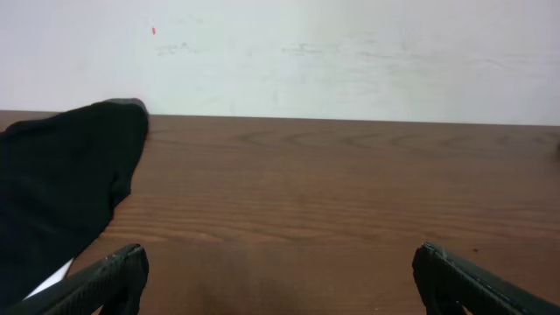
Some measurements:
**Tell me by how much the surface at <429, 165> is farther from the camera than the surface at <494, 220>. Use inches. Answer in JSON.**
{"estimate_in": 4.4}

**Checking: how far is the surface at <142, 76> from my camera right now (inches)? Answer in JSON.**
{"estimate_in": 22.6}

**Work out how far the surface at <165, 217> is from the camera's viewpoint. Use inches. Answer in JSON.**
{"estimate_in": 13.5}

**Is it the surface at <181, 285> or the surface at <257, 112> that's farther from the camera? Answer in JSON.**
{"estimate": "surface at <257, 112>"}

